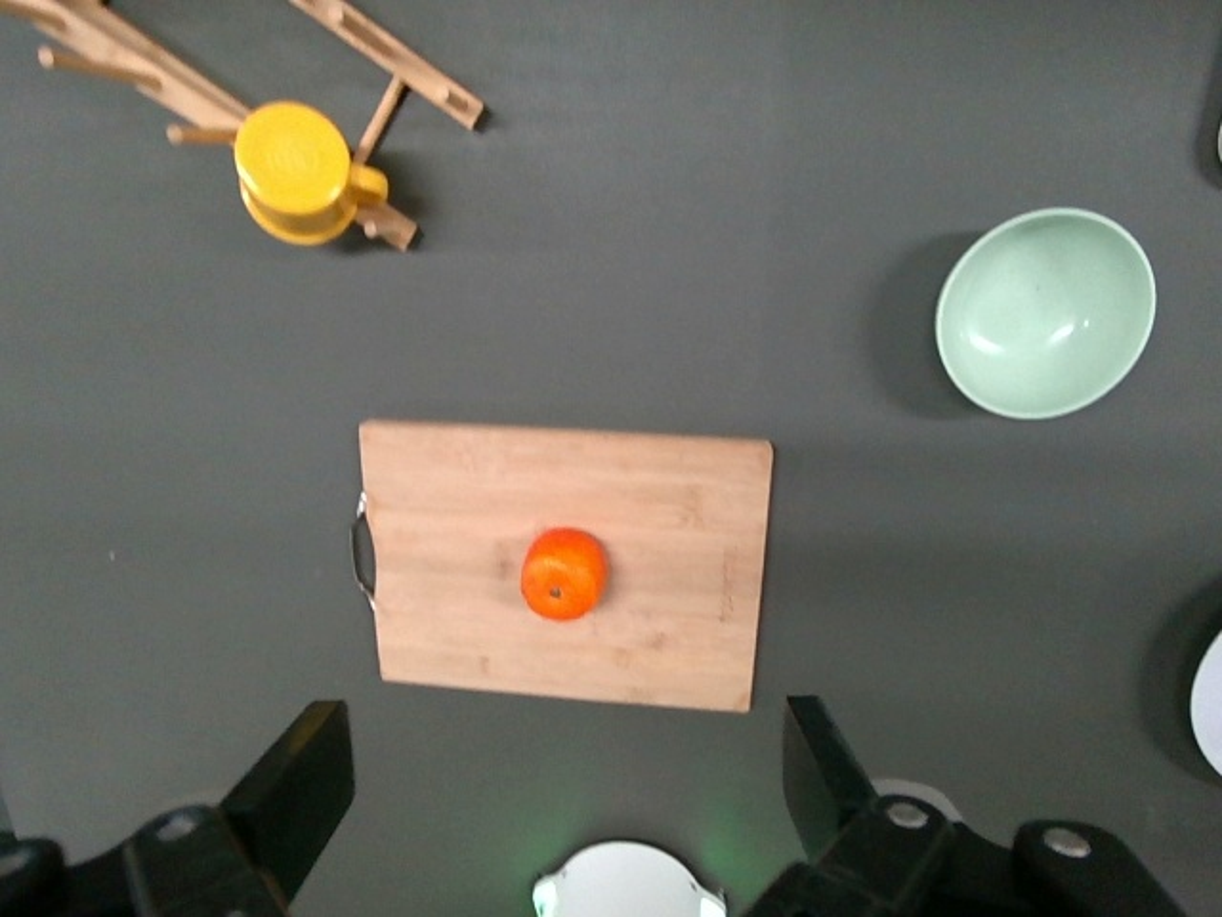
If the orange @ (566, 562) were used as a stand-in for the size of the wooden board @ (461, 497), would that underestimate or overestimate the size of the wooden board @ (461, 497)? underestimate
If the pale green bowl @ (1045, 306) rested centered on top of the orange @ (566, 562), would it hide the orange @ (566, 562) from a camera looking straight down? yes
